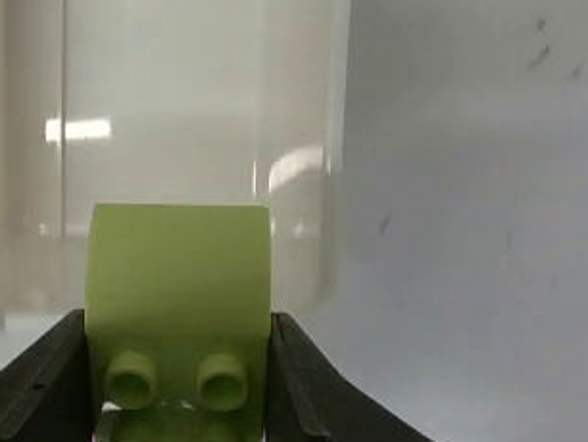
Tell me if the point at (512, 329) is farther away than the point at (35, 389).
yes
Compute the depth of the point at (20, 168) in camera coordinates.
0.265 m
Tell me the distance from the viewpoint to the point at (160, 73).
0.267 m
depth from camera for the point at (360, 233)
0.283 m
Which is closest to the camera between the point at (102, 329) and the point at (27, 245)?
the point at (102, 329)
